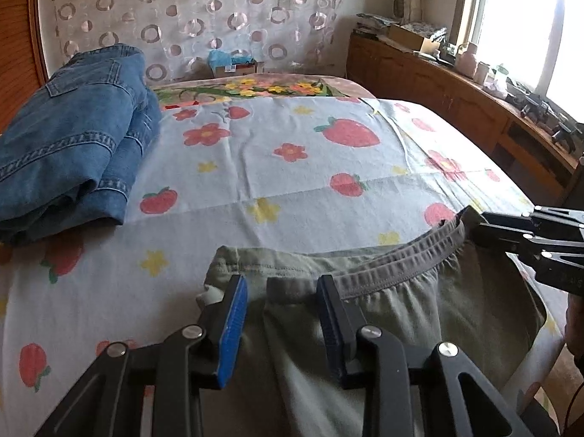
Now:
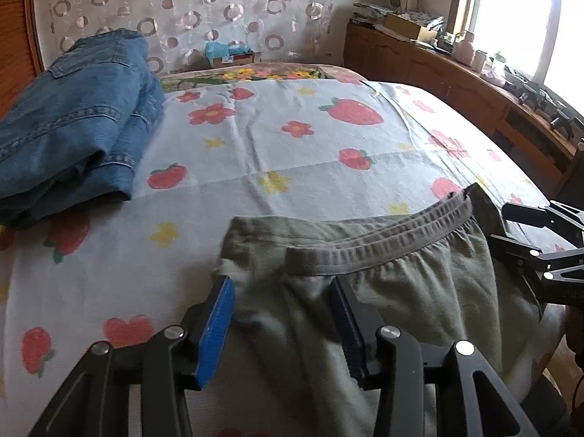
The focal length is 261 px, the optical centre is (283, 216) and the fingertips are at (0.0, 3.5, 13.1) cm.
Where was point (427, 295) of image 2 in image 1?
[410, 330]
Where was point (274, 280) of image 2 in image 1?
[257, 308]
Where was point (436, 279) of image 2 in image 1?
[422, 312]
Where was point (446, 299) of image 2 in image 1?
[430, 333]
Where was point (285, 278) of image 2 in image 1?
[267, 306]
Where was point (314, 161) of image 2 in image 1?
[305, 187]
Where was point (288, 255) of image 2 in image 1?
[272, 283]
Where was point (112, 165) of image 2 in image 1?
[105, 191]
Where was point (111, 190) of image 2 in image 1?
[102, 216]
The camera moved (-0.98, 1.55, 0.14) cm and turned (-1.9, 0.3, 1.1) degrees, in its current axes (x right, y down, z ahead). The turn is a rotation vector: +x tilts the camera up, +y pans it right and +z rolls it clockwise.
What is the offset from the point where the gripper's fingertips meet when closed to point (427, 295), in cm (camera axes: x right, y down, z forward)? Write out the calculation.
Same point in image 1: (410, 330)
Lens distortion: too large to triangulate
Estimated depth ≈ 11.9 cm
Right of the camera ≈ 7.7 cm
Down from the camera ≈ 4.2 cm
From the fingertips = (right, down, depth) − fingertips = (7.7, 4.2, 11.9) − (0.0, 3.5, 13.1) = (7.7, 0.7, -1.2) cm
Between the fingers? no
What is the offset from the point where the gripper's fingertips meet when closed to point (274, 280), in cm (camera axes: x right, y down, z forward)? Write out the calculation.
Same point in image 1: (257, 308)
Lens distortion: too large to triangulate
Estimated depth ≈ 12.9 cm
Right of the camera = (x − centre x) × depth ÷ focal length = (274 − 283) × 12.9 ÷ 261 = -0.4 cm
Down from the camera = (y − centre y) × depth ÷ focal length = (280 − 216) × 12.9 ÷ 261 = 3.2 cm
From the fingertips = (right, down, depth) − fingertips = (-0.4, 3.2, 12.9) − (0.0, 3.5, 13.1) = (-0.4, -0.3, -0.2) cm
Between the fingers? yes
